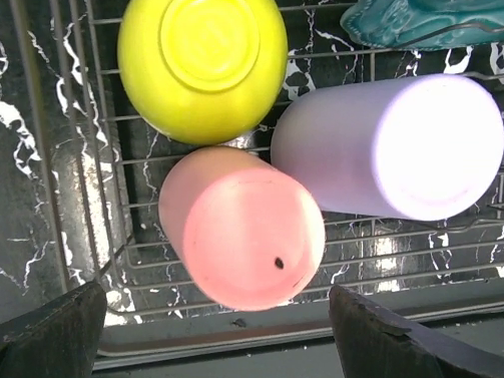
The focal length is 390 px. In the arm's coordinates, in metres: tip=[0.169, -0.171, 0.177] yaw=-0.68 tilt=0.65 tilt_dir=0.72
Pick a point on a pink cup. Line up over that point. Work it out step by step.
Pink cup: pixel (242, 225)
Going straight down, the gripper lands at: (214, 282)
Offset right in the image ~ 0.011 m
Offset up in the image ~ 0.024 m
Image right, in the arm's axes = (cos(yaw), sin(yaw)) = (cos(-0.68), sin(-0.68)) = (0.778, -0.629)
Image up, in the arm's axes = (-sin(yaw), cos(yaw)) = (0.629, 0.778)
Move = offset right * image right + offset up * image up = 0.011 * (0.778, -0.629) + 0.024 * (0.629, 0.778) = (0.024, 0.012) m
Goal = tip + move = (0.169, -0.171) + (0.024, 0.012) = (0.193, -0.159) m
Length of the move = sqrt(0.024**2 + 0.012**2) = 0.027 m
Already lined up (within 0.02 m)? 0.027 >= 0.02, so no
